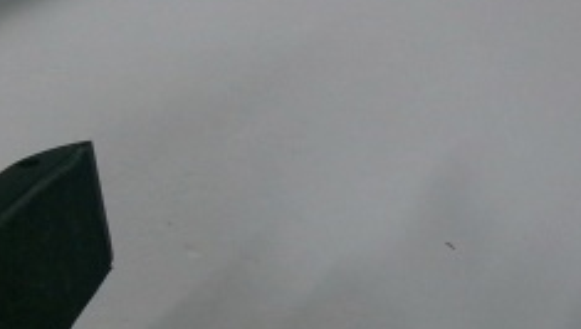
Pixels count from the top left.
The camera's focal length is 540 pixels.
ok so the spot at pixel (327,95) and the spot at pixel (80,327), which one is further away from the camera in this shot
Format: JSON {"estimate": "spot at pixel (327,95)"}
What depth would a depth sensor at the camera report for the spot at pixel (221,50), in m? Format: JSON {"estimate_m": 0.172}
Depth-wise, which is further back, the spot at pixel (176,97) or the spot at pixel (63,315)? Format: JSON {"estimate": "spot at pixel (176,97)"}
The spot at pixel (221,50) to the spot at pixel (176,97), how far, in m? Format: JSON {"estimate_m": 0.023}
